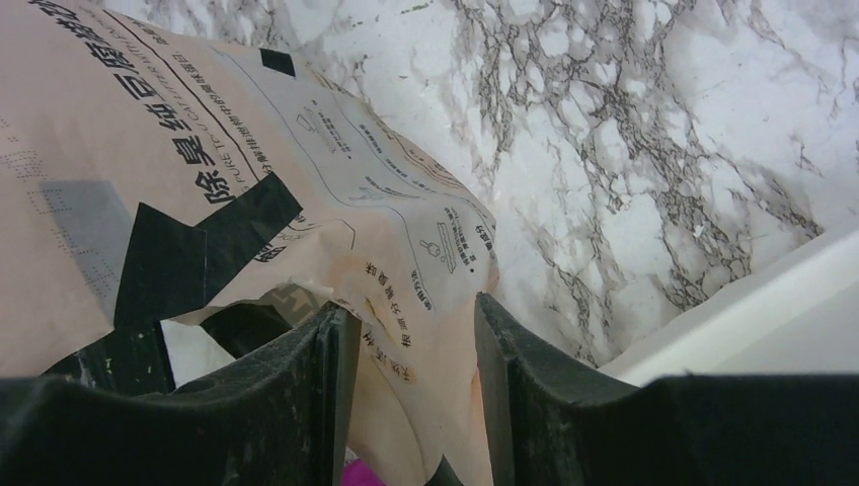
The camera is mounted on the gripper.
<question>Work out how far the gripper fingertips are from the bag seen at x=152, y=151.
Options: 5.2 cm | 9.0 cm</question>
<answer>9.0 cm</answer>
